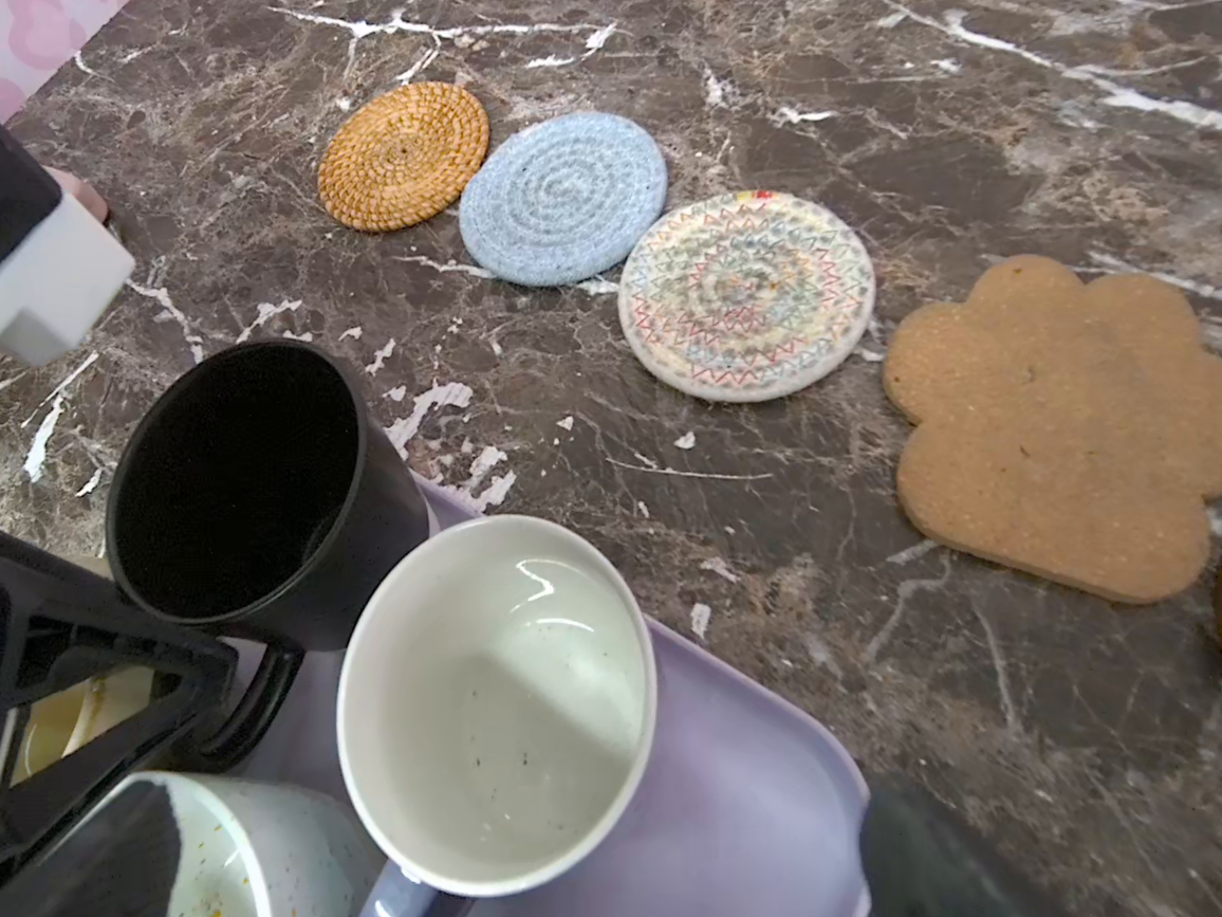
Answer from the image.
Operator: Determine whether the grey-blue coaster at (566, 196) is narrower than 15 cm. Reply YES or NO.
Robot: YES.
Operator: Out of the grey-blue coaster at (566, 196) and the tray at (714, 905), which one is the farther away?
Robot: grey-blue coaster
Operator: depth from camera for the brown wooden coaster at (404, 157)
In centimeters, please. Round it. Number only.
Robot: 41
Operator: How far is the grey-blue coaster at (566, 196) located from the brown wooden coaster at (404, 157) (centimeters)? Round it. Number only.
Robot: 11
